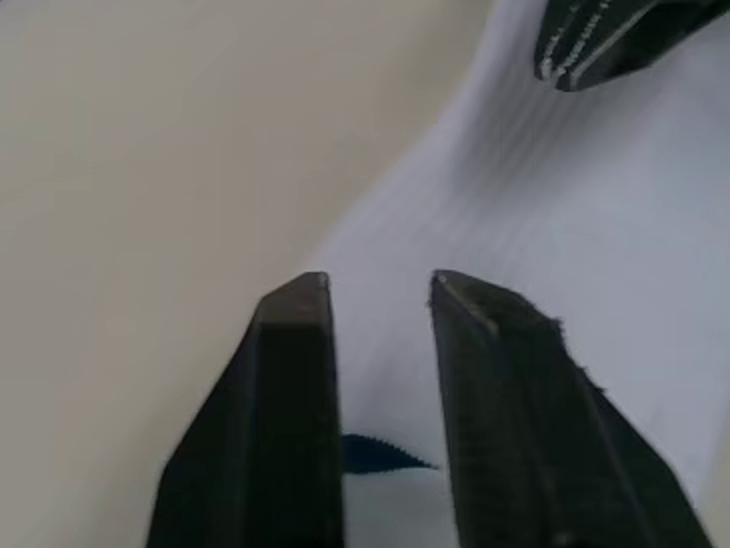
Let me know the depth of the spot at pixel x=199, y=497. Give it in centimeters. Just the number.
6.4

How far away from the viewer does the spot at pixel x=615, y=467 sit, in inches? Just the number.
2.6

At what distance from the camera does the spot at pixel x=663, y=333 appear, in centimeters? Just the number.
15.0

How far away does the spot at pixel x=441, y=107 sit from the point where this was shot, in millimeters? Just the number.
187

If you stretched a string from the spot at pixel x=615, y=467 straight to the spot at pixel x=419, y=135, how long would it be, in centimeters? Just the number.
12.3

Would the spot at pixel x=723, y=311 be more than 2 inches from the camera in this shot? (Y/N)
Y

